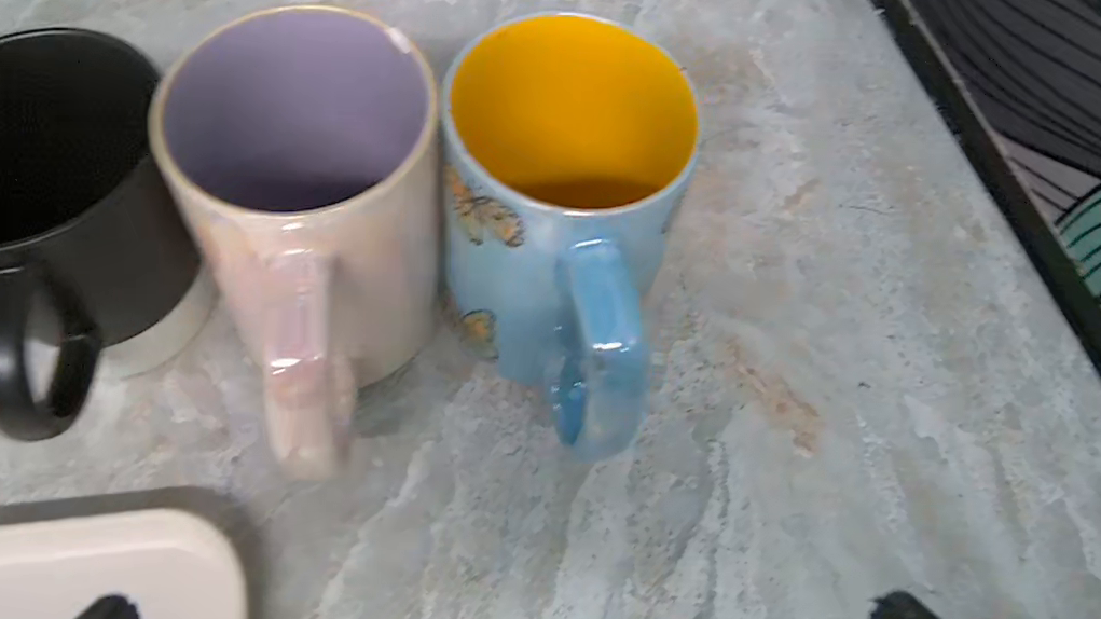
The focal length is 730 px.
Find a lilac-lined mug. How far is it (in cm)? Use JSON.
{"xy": [300, 102], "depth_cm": 27.4}
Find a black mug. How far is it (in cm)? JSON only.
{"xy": [12, 174], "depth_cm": 27.4}
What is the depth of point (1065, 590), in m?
0.268
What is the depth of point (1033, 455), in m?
0.297
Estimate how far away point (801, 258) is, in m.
0.346
